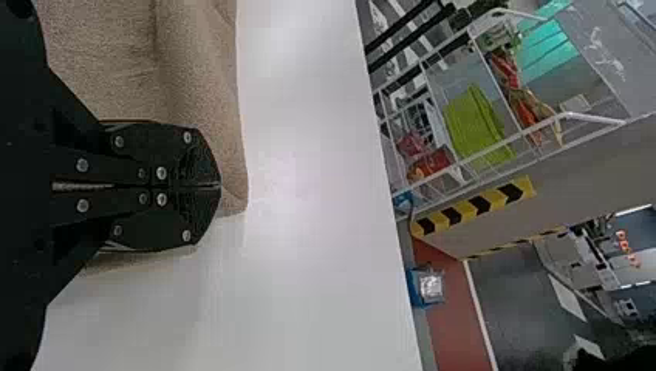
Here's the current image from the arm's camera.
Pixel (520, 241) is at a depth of 2.50 meters.
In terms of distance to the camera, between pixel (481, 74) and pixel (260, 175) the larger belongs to pixel (481, 74).
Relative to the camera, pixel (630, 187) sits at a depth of 1.94 meters.
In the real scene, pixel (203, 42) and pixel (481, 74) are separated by 1.73 meters, point to point.
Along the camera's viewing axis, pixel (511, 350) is 2.87 meters out.
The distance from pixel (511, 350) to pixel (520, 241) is 1.08 meters.
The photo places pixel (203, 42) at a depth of 0.28 meters.
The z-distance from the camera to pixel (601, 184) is 1.90 meters.
